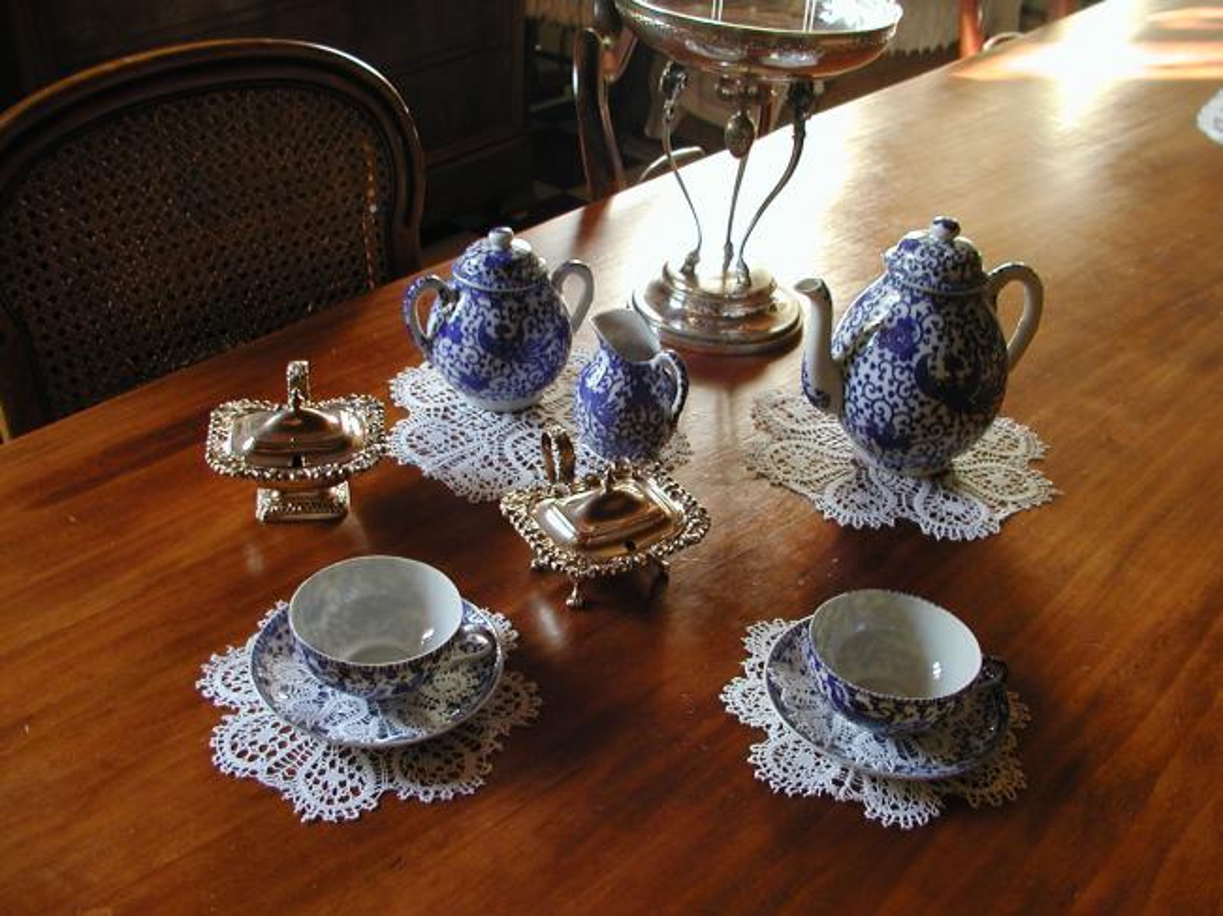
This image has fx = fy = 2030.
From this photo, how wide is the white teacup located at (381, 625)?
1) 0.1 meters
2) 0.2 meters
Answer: 1
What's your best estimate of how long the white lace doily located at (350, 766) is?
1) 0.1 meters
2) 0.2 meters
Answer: 2
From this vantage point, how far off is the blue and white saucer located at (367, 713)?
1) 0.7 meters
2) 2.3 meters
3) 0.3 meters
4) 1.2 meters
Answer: 4
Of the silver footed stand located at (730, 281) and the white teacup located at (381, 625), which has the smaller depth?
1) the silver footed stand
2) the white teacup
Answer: 2
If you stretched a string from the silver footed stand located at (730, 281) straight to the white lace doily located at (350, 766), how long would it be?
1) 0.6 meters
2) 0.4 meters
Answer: 1
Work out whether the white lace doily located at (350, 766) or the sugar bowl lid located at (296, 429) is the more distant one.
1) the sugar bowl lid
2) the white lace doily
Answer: 1
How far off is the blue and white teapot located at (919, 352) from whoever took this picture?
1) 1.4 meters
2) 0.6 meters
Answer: 1
